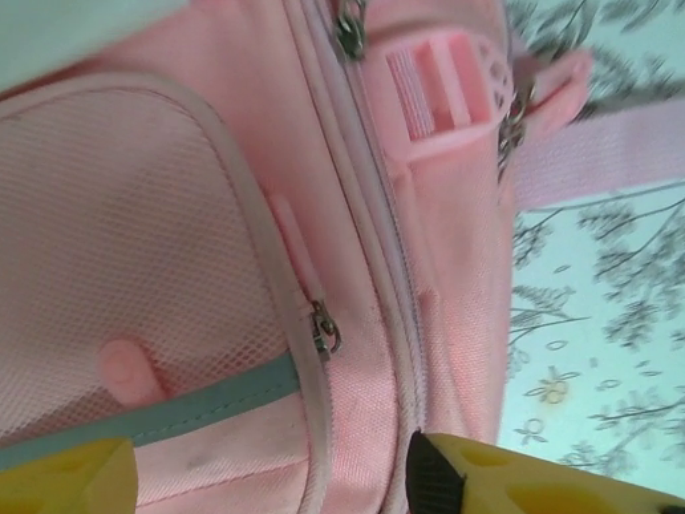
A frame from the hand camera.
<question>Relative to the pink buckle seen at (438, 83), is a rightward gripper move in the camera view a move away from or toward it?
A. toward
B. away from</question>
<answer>A. toward</answer>
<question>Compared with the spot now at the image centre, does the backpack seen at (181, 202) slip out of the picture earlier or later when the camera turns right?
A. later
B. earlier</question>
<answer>B. earlier</answer>
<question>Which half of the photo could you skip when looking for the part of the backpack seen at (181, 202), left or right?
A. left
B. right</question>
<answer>B. right</answer>
